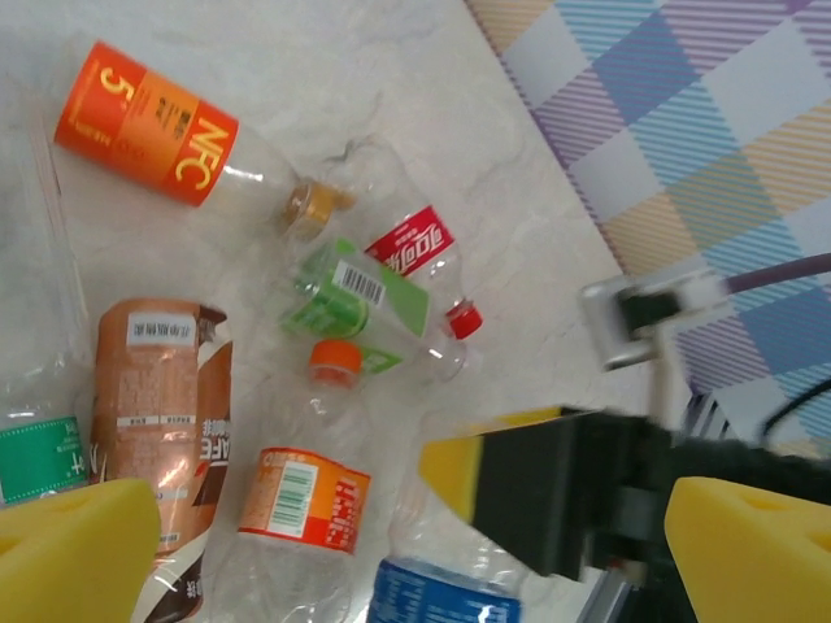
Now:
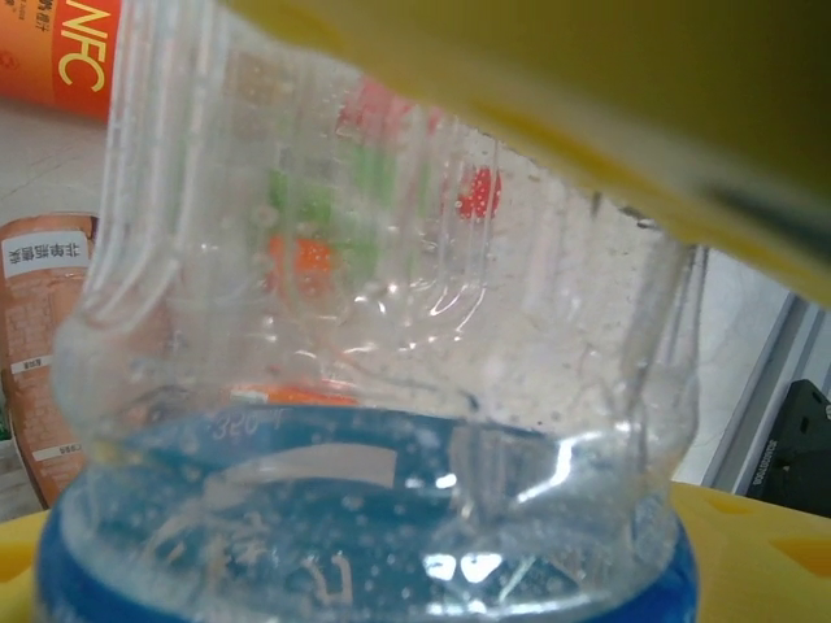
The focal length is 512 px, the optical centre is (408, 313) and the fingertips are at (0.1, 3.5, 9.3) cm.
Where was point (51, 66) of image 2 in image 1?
[171, 165]
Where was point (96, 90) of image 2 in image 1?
[199, 188]
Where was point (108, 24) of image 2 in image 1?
[226, 142]
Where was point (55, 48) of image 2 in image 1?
[180, 153]
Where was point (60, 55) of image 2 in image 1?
[181, 158]
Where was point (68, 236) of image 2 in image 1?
[183, 319]
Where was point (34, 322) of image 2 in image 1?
[146, 386]
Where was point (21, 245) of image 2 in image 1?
[146, 321]
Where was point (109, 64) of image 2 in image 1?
[217, 172]
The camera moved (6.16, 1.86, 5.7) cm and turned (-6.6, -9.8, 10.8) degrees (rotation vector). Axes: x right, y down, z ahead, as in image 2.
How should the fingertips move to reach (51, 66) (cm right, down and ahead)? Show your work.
Same point in image 1: (171, 165)
Lens distortion: small
Corrected for the turn = (171, 165) rotated by (6.6, 9.8, -10.8) degrees = (236, 149)
Disparity in x = 236 - 51 = 185 px
Pixels from centre = 236 - 408 = -172 px
Depth = (focal length * move right - pixels from centre * move ahead) / disparity = (512 * 6.16 - (-172) * 5.7) / 185 = (3153.92 - (-980.4)) / 185 = 4134.32 / 185 = 22.3 cm
Right of the camera: about -15.8 cm
Down from the camera: about -10.9 cm
From the fingertips = (right, down, depth) - fingertips = (-15.8, -10.9, 22.3) - (0.1, 3.5, 9.3) = (-15.9, -14.4, 13.0) cm
If I closed now, would that point be between the fingertips? no
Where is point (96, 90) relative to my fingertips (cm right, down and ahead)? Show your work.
Same point in image 1: (199, 188)
Lens distortion: small
Corrected for the turn = (199, 188) rotated by (6.6, 9.8, -10.8) degrees = (266, 166)
Disparity in x = 266 - 96 = 170 px
Pixels from centre = 266 - 408 = -142 px
Depth = (focal length * move right - pixels from centre * move ahead) / disparity = (512 * 6.16 - (-142) * 5.7) / 170 = (3153.92 - (-809.4)) / 170 = 3963.32 / 170 = 23.3 cm
Right of the camera: about -14.4 cm
Down from the camera: about -10.3 cm
From the fingertips = (right, down, depth) - fingertips = (-14.4, -10.3, 23.3) - (0.1, 3.5, 9.3) = (-14.5, -13.8, 14.0) cm
If I closed now, would that point be between the fingertips? no
